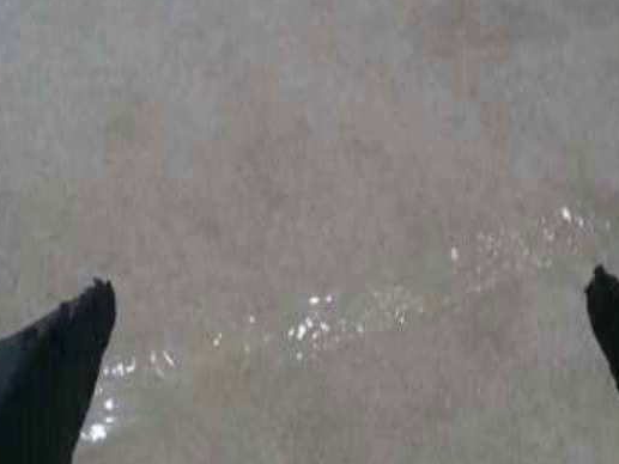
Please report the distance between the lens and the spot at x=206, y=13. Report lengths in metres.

0.617 metres

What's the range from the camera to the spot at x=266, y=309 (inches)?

17.3 inches

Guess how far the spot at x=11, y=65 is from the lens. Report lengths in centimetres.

52.0 centimetres

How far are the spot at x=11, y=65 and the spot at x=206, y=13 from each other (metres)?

0.192 metres

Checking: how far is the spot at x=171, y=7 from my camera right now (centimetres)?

61.0 centimetres

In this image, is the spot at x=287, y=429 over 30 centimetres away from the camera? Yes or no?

Yes

